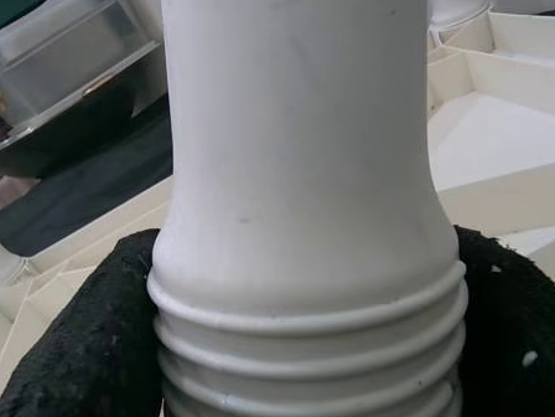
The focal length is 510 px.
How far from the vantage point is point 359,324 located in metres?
0.06

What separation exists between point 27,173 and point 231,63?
806 mm

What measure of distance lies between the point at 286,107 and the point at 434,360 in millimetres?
38

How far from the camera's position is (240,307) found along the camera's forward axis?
0.06 metres

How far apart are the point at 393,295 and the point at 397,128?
0.069 ft

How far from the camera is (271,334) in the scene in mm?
61

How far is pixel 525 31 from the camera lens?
37.6 centimetres

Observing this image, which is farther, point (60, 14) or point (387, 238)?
point (60, 14)

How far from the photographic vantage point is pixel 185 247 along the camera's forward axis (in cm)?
6.9

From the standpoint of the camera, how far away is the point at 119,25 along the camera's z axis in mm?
843

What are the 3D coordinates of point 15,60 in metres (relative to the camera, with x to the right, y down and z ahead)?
(-0.390, -0.220, 0.736)

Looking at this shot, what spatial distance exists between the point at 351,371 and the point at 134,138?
0.69 metres

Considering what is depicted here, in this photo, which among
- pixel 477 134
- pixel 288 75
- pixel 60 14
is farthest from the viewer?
pixel 60 14

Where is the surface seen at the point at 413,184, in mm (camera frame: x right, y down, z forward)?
(18, -3, 66)

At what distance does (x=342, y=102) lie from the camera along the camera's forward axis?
61mm

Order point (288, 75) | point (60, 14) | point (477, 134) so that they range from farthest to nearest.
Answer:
point (60, 14), point (477, 134), point (288, 75)

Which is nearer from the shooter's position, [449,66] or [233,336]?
[233,336]

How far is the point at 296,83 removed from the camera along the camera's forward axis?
0.06 metres

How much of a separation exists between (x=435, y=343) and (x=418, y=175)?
2.2 centimetres

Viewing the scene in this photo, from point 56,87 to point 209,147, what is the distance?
0.83 meters

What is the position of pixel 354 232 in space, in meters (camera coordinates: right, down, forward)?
(0.010, 0.003, 0.063)

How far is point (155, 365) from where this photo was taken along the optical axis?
72 mm

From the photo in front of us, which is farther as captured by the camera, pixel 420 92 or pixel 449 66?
pixel 449 66
